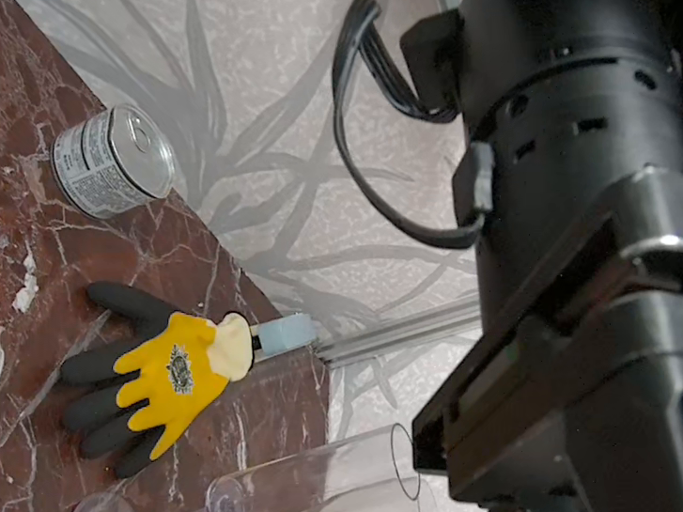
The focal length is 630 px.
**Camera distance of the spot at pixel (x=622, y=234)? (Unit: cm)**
Around 9.1 cm.

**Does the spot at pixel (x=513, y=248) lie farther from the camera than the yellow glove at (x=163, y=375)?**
No.

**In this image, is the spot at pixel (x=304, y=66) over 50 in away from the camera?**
No.

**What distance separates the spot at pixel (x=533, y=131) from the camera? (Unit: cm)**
Around 14.2 cm.

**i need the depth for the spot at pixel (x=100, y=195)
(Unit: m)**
Around 0.550 m.

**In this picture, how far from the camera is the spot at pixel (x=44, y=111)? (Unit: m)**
Around 0.565 m.

